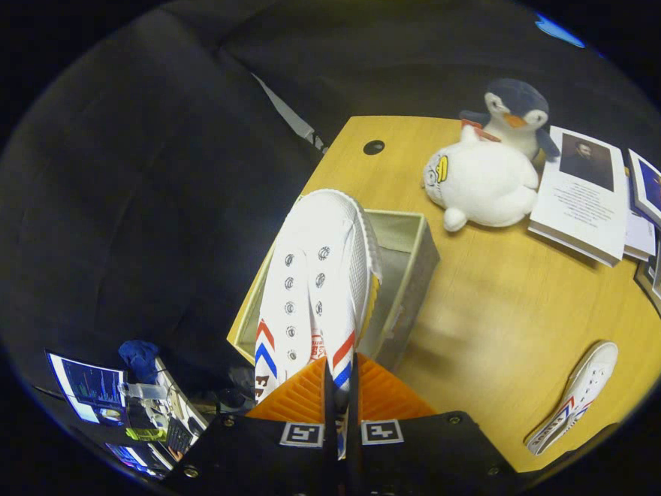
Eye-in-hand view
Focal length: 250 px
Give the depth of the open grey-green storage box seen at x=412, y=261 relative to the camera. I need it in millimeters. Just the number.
237
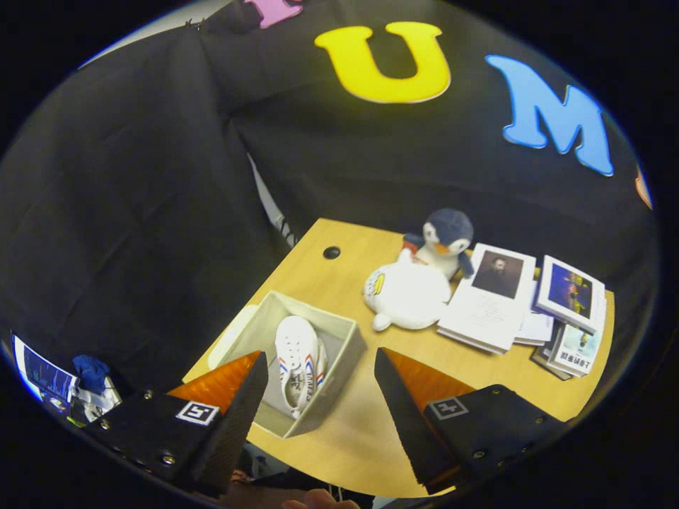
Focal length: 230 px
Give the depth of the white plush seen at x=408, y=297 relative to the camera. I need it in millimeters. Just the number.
447
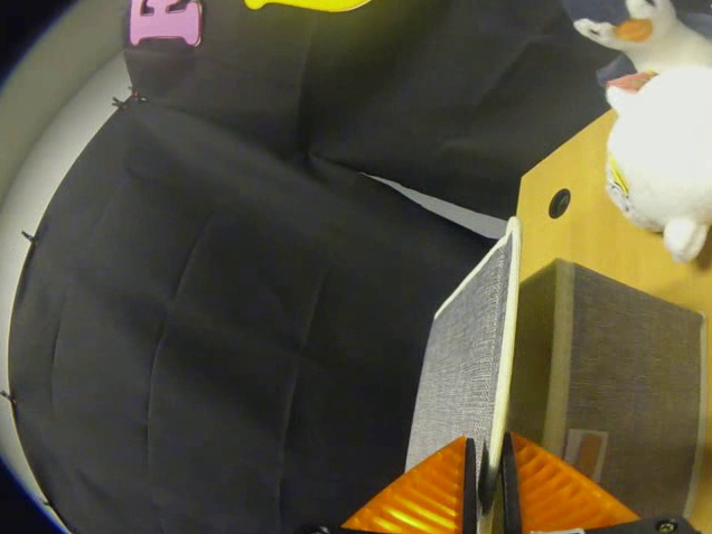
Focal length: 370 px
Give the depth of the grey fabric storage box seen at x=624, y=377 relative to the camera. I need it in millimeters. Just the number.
155
